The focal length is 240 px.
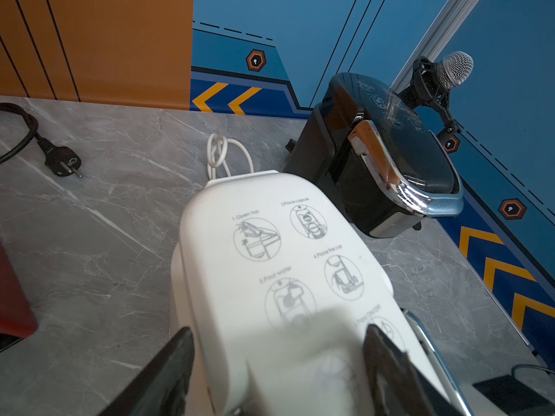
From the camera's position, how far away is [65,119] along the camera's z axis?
0.40 m

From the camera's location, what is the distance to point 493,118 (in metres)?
0.53

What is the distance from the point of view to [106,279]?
29.4cm

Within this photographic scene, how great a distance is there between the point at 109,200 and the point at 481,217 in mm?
778

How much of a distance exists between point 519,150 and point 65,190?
843 mm

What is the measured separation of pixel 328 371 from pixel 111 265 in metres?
0.31

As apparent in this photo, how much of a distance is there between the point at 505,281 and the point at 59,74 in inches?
39.13

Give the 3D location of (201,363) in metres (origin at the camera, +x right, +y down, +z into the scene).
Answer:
(-0.031, 0.059, 0.096)

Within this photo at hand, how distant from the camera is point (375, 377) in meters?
0.09

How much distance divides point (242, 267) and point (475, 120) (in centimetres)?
71.0

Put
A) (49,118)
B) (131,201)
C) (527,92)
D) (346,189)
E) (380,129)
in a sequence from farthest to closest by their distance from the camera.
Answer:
(527,92), (49,118), (131,201), (346,189), (380,129)

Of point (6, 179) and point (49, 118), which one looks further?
point (49, 118)

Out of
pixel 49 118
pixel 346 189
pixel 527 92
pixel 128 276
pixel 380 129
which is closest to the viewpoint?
pixel 380 129

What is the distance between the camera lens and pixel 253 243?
11.3 cm

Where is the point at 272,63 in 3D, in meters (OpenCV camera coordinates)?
(-0.011, -0.312, 0.539)

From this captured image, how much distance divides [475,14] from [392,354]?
78.6 cm

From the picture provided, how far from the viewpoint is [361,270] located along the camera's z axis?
122mm

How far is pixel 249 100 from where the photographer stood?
1.925 feet

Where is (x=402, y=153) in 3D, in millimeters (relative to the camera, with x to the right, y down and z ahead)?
(116, -47, 217)

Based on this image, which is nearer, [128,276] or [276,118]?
[128,276]

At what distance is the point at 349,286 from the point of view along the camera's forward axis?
0.11 meters

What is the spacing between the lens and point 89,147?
1.274 feet

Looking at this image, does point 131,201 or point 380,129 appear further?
point 131,201
